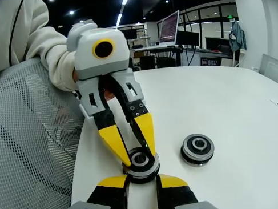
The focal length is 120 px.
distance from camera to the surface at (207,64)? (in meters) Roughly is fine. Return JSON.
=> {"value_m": 1.90}
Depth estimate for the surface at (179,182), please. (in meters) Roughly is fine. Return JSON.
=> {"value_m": 0.07}
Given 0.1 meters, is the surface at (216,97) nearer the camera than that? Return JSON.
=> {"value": false}
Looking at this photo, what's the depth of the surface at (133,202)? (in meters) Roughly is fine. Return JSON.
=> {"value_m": 0.09}
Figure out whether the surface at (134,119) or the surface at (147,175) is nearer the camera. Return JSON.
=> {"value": "surface at (147,175)"}
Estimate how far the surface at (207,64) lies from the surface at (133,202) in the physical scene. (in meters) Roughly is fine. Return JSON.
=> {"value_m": 2.37}
